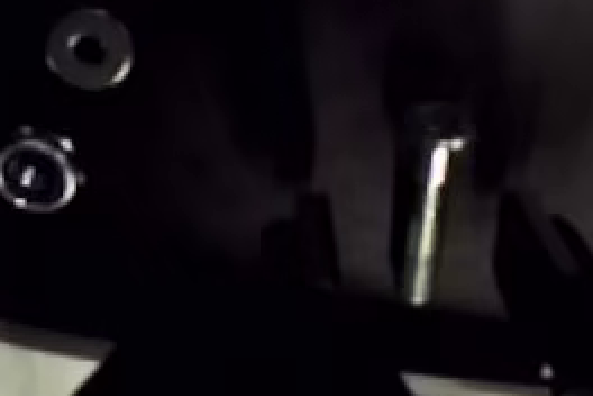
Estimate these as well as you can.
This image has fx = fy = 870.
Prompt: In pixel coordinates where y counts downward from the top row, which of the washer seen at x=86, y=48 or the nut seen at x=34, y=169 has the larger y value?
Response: the nut

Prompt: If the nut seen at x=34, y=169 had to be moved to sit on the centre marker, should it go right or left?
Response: right

